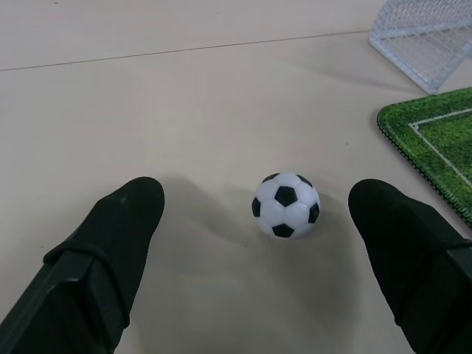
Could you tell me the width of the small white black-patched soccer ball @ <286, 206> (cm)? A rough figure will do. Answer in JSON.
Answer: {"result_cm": 2}
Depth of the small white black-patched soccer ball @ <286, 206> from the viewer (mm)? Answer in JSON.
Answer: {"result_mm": 97}
